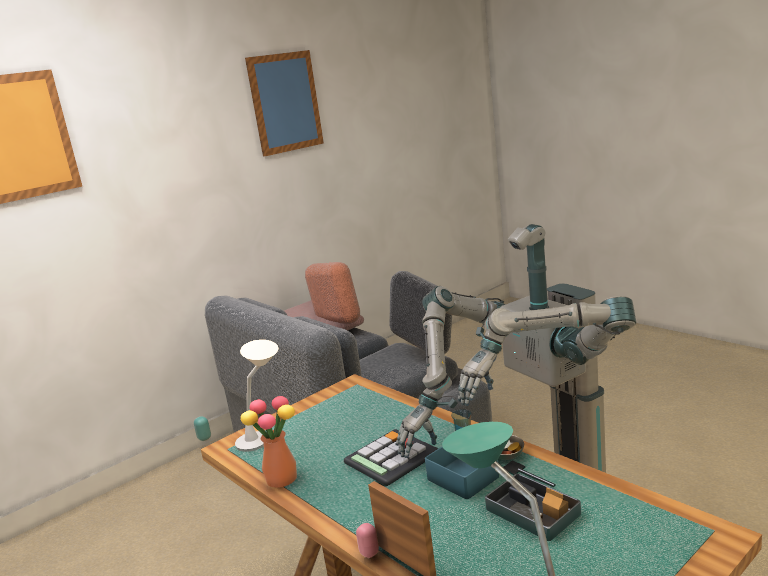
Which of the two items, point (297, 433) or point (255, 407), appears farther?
point (297, 433)

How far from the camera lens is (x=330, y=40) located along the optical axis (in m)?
4.313

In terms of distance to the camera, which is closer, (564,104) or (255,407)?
(255,407)

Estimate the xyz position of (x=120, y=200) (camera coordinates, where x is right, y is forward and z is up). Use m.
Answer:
(-1.367, 3.615, 0.454)

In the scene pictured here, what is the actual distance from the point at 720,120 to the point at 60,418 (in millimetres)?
4071

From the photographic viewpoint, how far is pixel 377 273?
4.870 meters

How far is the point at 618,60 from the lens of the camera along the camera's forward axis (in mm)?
4514

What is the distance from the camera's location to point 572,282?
532.8 centimetres

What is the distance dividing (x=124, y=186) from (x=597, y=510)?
2822mm

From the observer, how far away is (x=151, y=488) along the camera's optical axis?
3.765m

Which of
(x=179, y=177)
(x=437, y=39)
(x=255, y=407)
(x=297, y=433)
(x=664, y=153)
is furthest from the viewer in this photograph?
(x=437, y=39)

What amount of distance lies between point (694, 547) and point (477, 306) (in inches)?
42.64

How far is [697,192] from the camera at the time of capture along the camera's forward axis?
4388mm

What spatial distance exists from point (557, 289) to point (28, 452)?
8.974 ft

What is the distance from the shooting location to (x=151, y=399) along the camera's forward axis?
3901mm

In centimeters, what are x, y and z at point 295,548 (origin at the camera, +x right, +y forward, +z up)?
(-39.9, 314.1, -117.4)

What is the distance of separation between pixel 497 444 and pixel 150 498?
276.1 centimetres

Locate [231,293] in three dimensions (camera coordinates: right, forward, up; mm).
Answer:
(-904, 4131, -33)

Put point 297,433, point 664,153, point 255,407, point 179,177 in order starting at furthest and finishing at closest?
point 664,153
point 179,177
point 297,433
point 255,407

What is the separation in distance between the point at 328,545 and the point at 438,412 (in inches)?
28.80

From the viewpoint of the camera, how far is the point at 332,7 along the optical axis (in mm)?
4285

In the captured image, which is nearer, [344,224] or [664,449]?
[664,449]

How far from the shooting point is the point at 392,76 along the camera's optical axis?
4.683 metres
